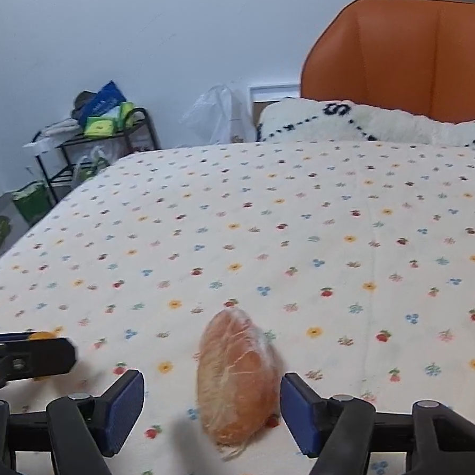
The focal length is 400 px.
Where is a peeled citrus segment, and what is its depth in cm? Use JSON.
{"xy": [237, 380], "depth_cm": 15.9}
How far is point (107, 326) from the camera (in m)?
0.243
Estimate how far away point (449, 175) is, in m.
0.297
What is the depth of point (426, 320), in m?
0.190
